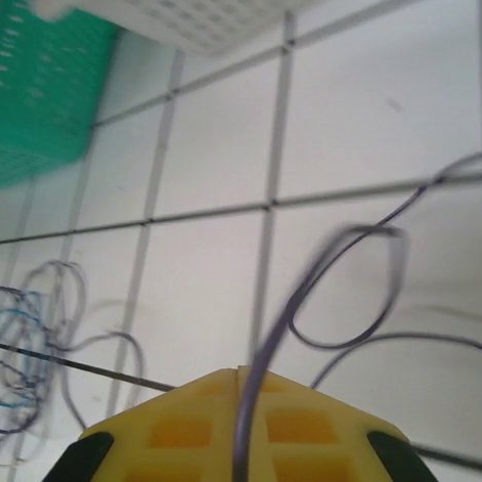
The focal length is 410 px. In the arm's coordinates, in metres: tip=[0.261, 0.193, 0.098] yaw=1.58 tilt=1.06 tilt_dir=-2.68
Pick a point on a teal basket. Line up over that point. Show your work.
Teal basket: pixel (6, 83)
Spot straight below the gripper: (376, 403)
Gap right in the image ≈ -0.191 m
Gap up in the image ≈ 0.216 m
Image right, in the arm's axes = (cos(yaw), sin(yaw)) = (cos(1.58), sin(1.58)) = (-0.009, 1.000)
Image up, in the arm's axes = (-sin(yaw), cos(yaw)) = (-1.000, -0.009)
Move = gap right × image right + gap up × image up = -0.191 × (-0.009, 1.000) + 0.216 × (-1.000, -0.009) = (-0.214, -0.193) m
Target = tip + move = (0.261, 0.193) + (-0.214, -0.193) = (0.047, 0.000) m
Distance to move = √((-0.214)² + (-0.193)²) = 0.288 m
Lined up before the move (within 0.02 m)? 0.288 ≥ 0.02, so no
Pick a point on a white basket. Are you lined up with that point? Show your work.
White basket: pixel (206, 22)
Spot straight below the gripper: (376, 403)
Gap right in the image ≈ -0.046 m
Gap up in the image ≈ 0.204 m
Image right, in the arm's axes = (cos(yaw), sin(yaw)) = (cos(1.58), sin(1.58)) = (-0.009, 1.000)
Image up, in the arm's axes = (-sin(yaw), cos(yaw)) = (-1.000, -0.009)
Move = gap right × image right + gap up × image up = -0.046 × (-0.009, 1.000) + 0.204 × (-1.000, -0.009) = (-0.204, -0.048) m
Target = tip + move = (0.261, 0.193) + (-0.204, -0.048) = (0.057, 0.145) m
Distance to move = √((-0.204)² + (-0.048)²) = 0.210 m
Lined up (within 0.02 m)? 0.210 ≥ 0.02, so no
